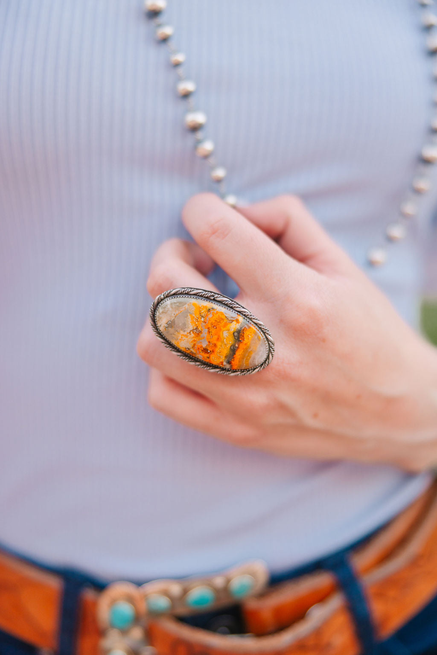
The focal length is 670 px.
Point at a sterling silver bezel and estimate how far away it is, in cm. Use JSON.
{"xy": [218, 301], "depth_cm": 21.4}
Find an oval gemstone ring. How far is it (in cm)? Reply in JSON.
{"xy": [211, 331], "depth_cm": 21.5}
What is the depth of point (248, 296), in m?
0.237
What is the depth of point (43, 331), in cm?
26.1
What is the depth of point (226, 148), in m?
0.250
